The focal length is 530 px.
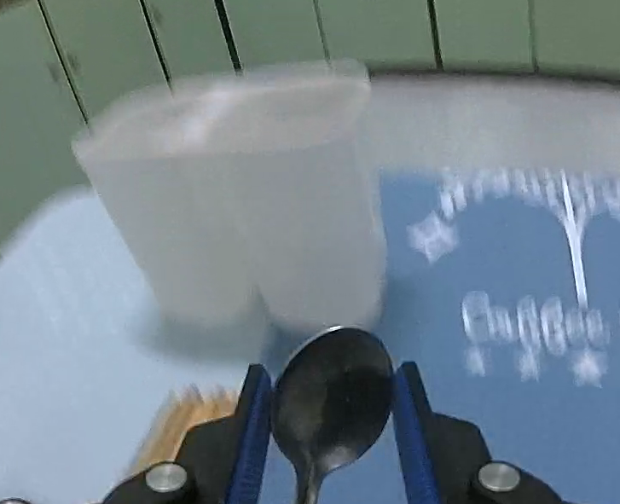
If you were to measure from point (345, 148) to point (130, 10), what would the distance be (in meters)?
1.833

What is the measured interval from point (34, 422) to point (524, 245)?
1.051 feet

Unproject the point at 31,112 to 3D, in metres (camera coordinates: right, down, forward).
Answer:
(-0.869, -0.431, 1.418)

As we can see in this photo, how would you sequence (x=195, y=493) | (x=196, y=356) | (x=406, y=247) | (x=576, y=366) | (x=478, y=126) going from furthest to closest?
(x=478, y=126)
(x=406, y=247)
(x=196, y=356)
(x=576, y=366)
(x=195, y=493)

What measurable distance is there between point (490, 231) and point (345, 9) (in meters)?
1.814

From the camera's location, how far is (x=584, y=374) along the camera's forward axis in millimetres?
222

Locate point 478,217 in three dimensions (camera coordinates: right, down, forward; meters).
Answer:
(0.111, -0.023, 0.334)

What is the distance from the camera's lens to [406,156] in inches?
57.55

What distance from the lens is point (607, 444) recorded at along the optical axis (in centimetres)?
19.1

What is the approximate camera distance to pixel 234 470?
0.081 metres

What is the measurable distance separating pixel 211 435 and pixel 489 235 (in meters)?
0.264

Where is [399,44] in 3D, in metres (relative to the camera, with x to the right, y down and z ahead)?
(0.337, -0.793, 1.872)

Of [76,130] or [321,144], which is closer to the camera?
[321,144]

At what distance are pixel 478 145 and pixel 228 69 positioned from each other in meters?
1.282

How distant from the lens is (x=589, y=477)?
182 millimetres

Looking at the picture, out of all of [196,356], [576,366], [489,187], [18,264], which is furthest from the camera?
[18,264]

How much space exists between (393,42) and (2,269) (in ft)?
5.806

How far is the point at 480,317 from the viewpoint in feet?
0.877

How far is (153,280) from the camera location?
0.302 meters

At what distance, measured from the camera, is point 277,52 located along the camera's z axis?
2151 millimetres

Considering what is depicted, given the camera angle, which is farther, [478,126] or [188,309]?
[478,126]

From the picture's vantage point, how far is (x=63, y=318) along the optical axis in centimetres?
35.0

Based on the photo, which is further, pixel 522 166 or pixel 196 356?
pixel 522 166
